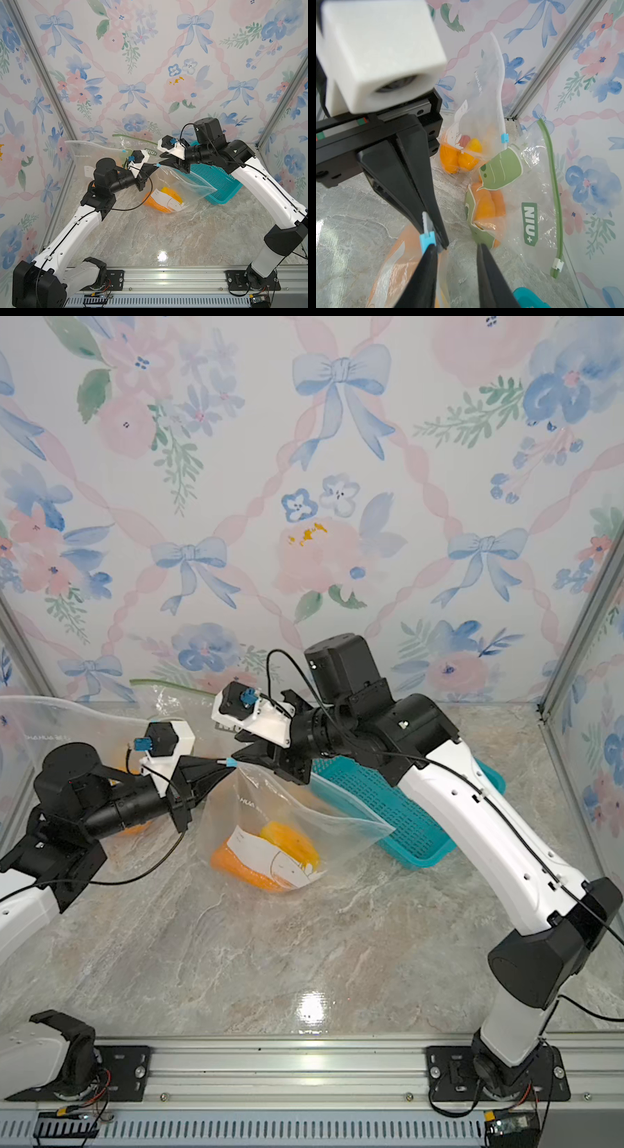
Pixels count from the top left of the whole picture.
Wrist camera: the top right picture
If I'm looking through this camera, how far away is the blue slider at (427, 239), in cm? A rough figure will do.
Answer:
~10 cm
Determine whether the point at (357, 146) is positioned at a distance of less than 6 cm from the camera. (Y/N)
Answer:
N
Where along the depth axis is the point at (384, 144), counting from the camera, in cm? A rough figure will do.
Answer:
~11 cm
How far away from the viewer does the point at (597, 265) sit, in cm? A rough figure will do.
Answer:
~49 cm
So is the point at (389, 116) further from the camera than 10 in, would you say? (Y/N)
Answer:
N
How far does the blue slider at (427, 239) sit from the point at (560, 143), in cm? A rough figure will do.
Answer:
~61 cm
